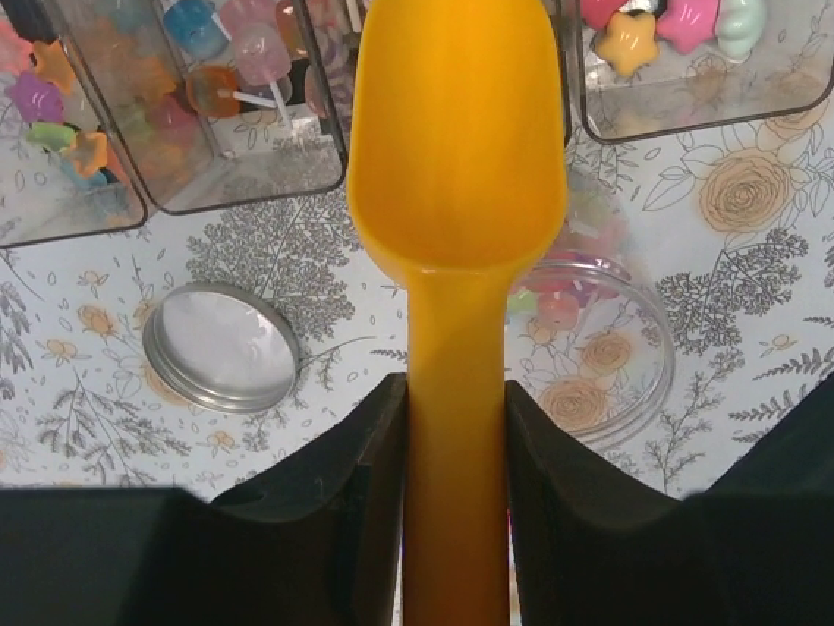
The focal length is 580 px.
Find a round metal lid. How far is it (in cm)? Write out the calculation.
Pixel: (216, 345)
Opposite edges: (153, 314), (293, 384)
Apparent size = √((293 - 153)² + (384 - 314)²) = 157 px
Physical size ≈ 8.6 cm
Depth = focal length · physical size / apparent size = 580 · 8.6 / 157 = 31.8 cm
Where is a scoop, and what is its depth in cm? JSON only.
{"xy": [458, 185], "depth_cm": 14.9}
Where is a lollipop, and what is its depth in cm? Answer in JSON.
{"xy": [194, 24], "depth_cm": 22.6}
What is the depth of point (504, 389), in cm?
12.8
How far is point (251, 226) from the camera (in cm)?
28.6
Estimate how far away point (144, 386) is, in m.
0.352
